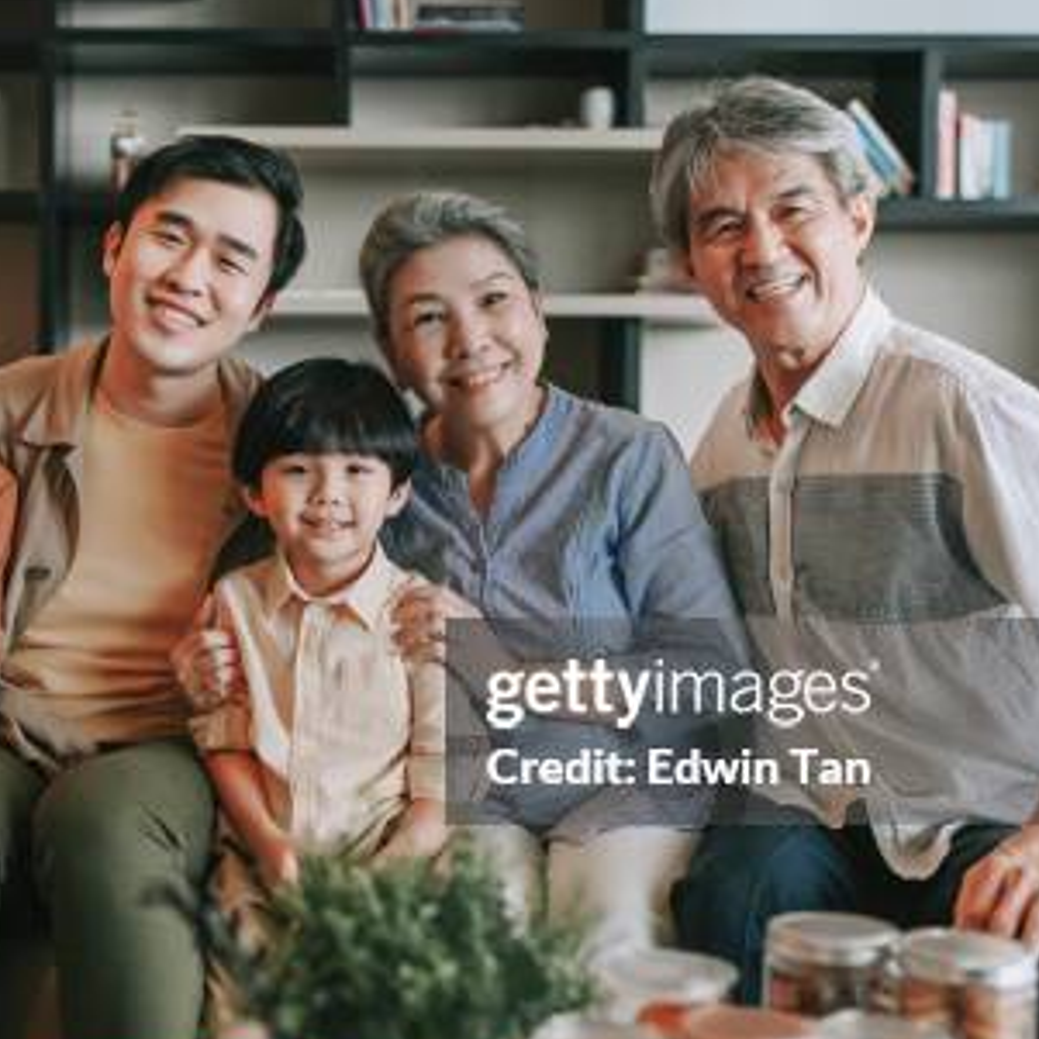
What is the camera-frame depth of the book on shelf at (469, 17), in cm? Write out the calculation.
Edge pixels: (413, 16), (524, 16)
True size across the line of sight ≈ 25.7 cm
Size in pixels = 524 − 413 = 111 px
Focal length ≈ 1840 px
Distance from the camera = focal length × true size / size in pixels = 1840 × 25.7 / 111 = 426.0 cm
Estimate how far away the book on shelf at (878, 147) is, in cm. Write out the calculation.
Edge pixels: (855, 97), (904, 196)
True size across the line of sight ≈ 25.4 cm
Size in pixels = √((904 − 855)² + (196 − 97)²) = 110 px
Distance from the camera = focal length × true size / size in pixels = 1840 × 25.4 / 110 = 424.9 cm
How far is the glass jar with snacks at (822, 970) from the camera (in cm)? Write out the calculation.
Edge pixels: (764, 937), (899, 937)
True size across the line of sight ≈ 8.8 cm
Size in pixels = 899 − 764 = 135 px
Distance from the camera = focal length × true size / size in pixels = 1840 × 8.8 / 135 = 119.9 cm
